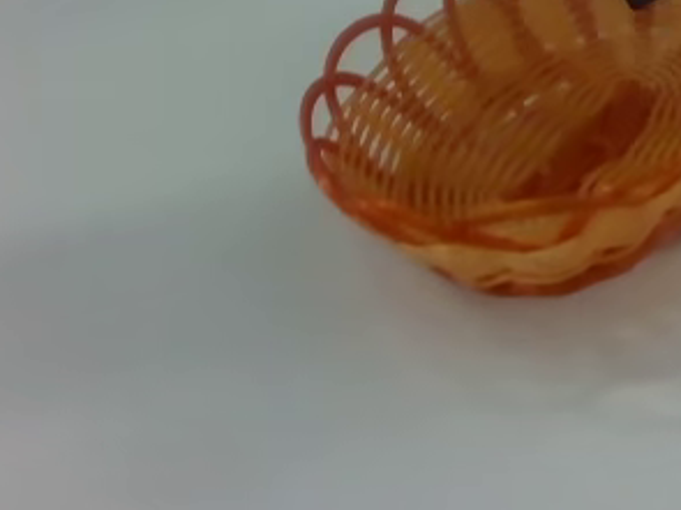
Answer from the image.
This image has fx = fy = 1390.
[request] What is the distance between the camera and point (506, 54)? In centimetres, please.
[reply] 39.6 cm
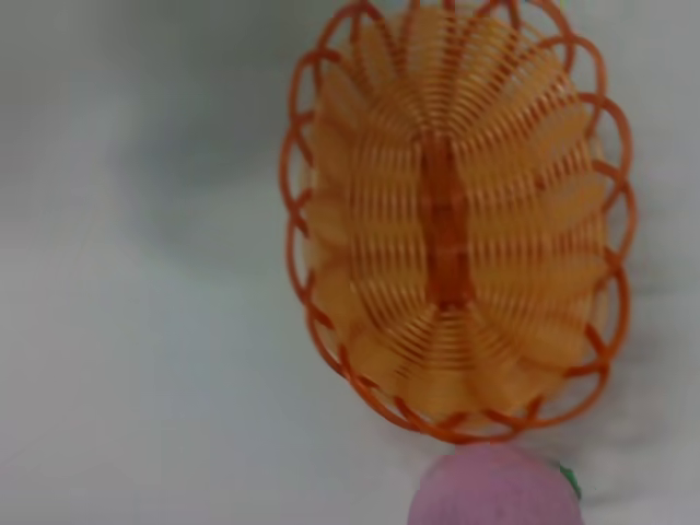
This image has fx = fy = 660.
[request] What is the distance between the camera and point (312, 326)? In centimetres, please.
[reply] 22.5 cm
